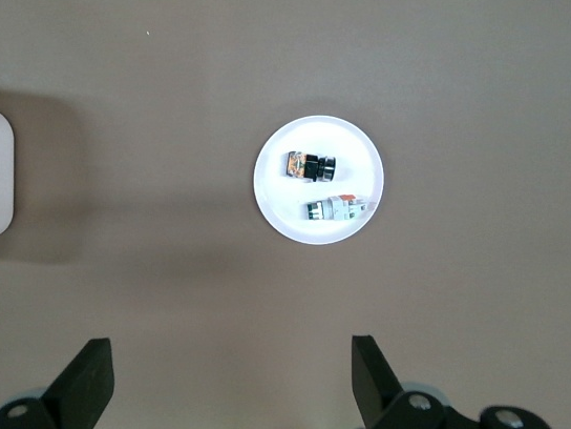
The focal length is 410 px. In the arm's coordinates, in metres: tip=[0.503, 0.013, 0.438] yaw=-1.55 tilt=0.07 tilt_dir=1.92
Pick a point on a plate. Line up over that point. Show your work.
Plate: at (282, 195)
Going straight down, the gripper lands at: (267, 195)
Gap right in the image: about 0.023 m
Gap up in the image: about 0.001 m
Image right, in the arm's axes = (cos(yaw), sin(yaw)) = (cos(-1.55), sin(-1.55)) = (0.021, -1.000)
Image up, in the arm's axes = (-sin(yaw), cos(yaw)) = (1.000, 0.021)
Move = gap right * image right + gap up * image up = 0.023 * (0.021, -1.000) + 0.001 * (1.000, 0.021) = (0.001, -0.023) m
Goal = tip + move = (0.503, 0.013) + (0.001, -0.023) = (0.504, -0.010) m
Length of the move = sqrt(0.001^2 + (-0.023)^2) = 0.023 m
Lined up to begin with (within 0.02 m)? 0.023 >= 0.02, so no
